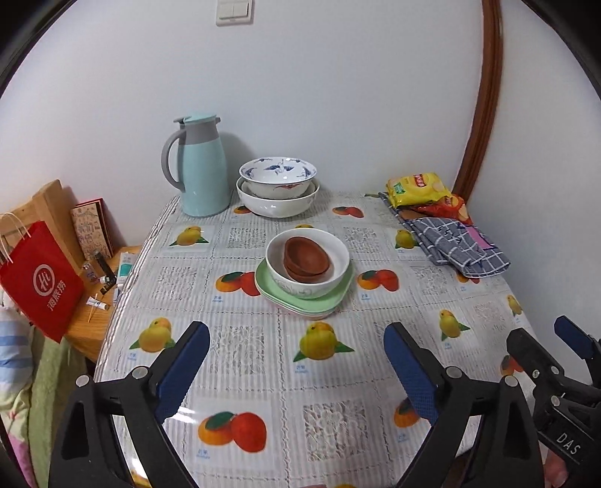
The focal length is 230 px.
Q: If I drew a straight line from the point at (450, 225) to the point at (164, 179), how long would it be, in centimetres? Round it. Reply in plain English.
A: It's about 80cm.
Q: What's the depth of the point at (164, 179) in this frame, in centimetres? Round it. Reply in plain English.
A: I'd estimate 57cm.
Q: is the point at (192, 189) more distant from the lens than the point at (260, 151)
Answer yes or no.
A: No
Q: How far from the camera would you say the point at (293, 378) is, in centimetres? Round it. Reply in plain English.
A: It's about 27cm away.
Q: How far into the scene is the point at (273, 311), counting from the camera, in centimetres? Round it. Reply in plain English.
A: I'd say 35cm.
